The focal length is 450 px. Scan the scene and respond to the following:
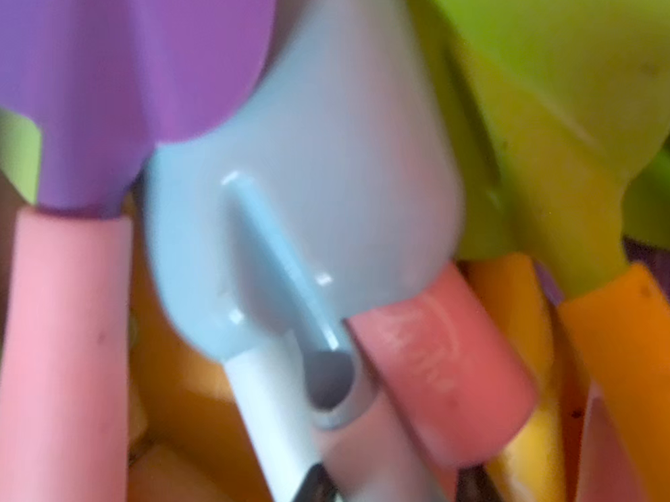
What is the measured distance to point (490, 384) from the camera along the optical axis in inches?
3.14

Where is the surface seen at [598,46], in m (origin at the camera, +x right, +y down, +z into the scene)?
(0.044, -0.032, 0.069)

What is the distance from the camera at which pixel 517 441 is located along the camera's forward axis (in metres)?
0.092

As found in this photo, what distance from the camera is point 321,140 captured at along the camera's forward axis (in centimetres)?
7.0

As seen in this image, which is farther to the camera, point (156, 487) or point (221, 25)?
point (156, 487)

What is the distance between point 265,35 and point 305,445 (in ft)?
0.220

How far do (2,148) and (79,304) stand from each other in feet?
0.127

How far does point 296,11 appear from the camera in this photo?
0.227 feet

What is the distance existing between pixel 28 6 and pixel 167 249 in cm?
3.7

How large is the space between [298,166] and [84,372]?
0.044 meters

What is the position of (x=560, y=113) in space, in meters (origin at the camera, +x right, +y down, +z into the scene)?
(0.040, -0.023, 0.075)

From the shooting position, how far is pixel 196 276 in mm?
76

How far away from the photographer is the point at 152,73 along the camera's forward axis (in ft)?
0.233

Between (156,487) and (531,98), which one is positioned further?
(156,487)

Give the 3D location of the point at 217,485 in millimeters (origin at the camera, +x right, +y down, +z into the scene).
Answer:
(-30, 58, 129)

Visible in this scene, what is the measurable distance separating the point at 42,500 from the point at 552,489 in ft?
0.301

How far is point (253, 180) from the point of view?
0.070 m

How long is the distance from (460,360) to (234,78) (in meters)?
0.057

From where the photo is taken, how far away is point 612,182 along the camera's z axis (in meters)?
0.074

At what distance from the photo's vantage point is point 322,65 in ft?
0.232

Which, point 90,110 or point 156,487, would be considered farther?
point 156,487
